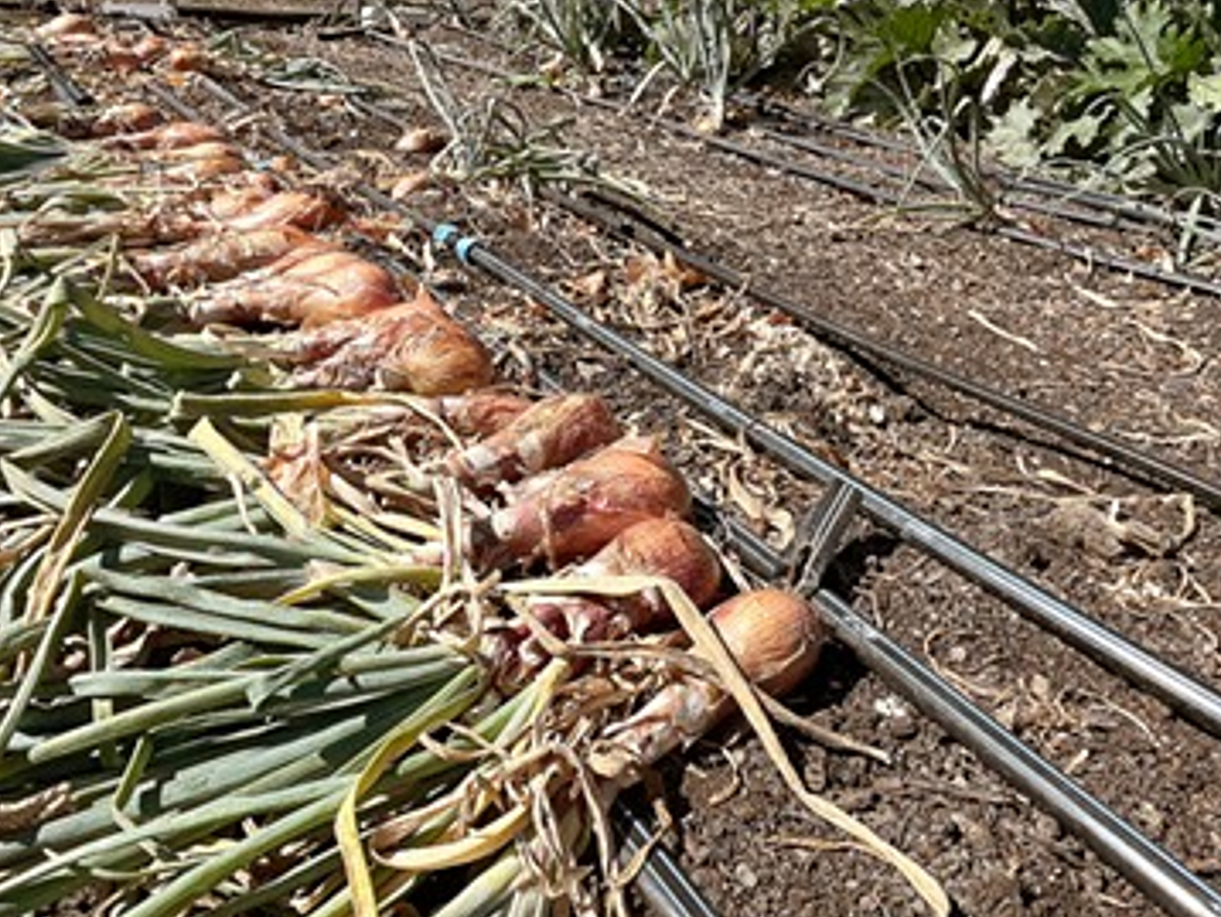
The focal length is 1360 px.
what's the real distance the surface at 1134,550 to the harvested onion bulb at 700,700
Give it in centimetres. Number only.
37.2
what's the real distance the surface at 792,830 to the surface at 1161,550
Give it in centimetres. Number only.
37.5
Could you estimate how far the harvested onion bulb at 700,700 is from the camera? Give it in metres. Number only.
0.687
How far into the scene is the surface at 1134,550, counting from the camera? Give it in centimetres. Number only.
90.1
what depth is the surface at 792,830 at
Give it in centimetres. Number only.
66.7
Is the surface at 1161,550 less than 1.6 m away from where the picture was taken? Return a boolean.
True
